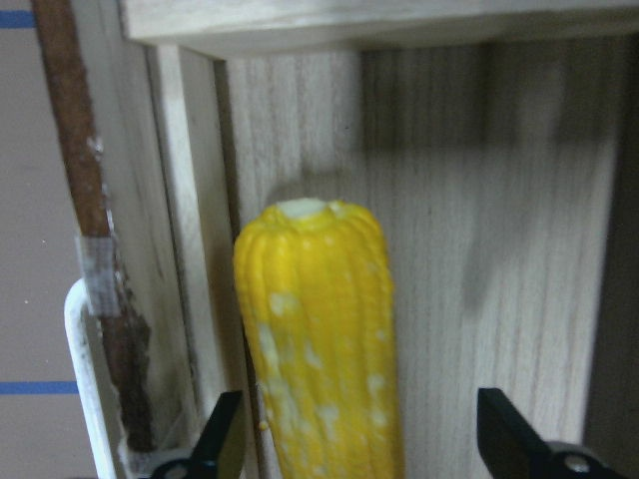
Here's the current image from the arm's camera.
> Estimate the extra distance from the camera to the spot at (528, 357) compared with the spot at (319, 60). Round it. Answer in a sentence.
Subtracting the depth of the spot at (319, 60) from that of the spot at (528, 357) gives 0.03 m.
> Estimate the extra distance from the camera to the spot at (472, 280) compared with the spot at (119, 56). Round it. Answer in a sentence.
Subtracting the depth of the spot at (119, 56) from that of the spot at (472, 280) gives 0.07 m.
> Estimate the extra distance from the camera to the spot at (170, 183) compared with the spot at (127, 73). Round it. Answer in a sentence.
Subtracting the depth of the spot at (127, 73) from that of the spot at (170, 183) gives 0.02 m.
> Could you estimate how far the spot at (261, 432) is from the camera? Round it. Answer in a sentence.
The distance between the lens and the spot at (261, 432) is 0.20 m.
> Taking depth into account, what's the distance between the spot at (119, 56) and the spot at (319, 60)? Round it. Answer in a sentence.
The 3D distance between the spot at (119, 56) and the spot at (319, 60) comes to 0.07 m.
